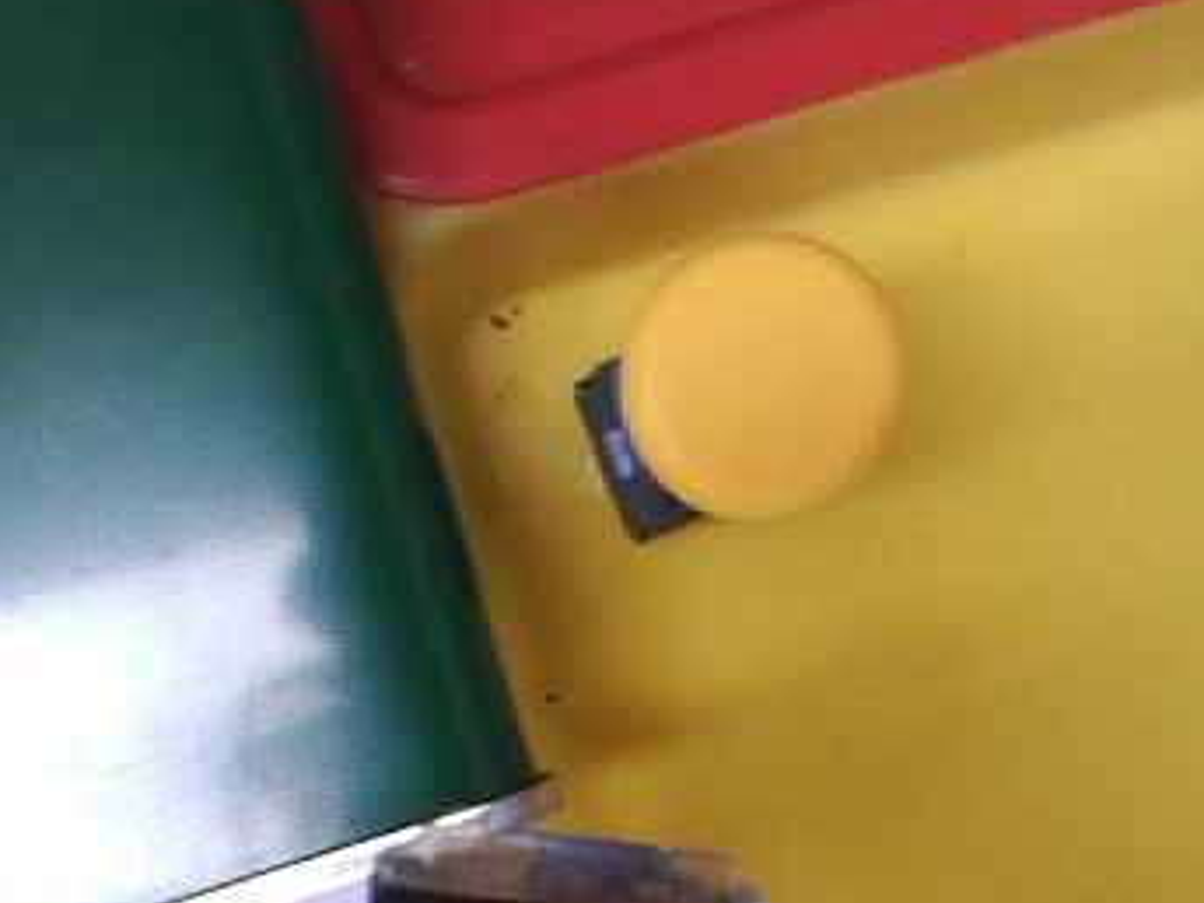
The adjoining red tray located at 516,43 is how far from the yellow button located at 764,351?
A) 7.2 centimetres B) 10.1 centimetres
B
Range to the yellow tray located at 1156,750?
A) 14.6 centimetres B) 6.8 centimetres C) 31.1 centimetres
C
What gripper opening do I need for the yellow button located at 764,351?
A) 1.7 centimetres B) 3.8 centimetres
B
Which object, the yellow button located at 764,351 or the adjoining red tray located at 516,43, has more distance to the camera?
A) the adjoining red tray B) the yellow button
A
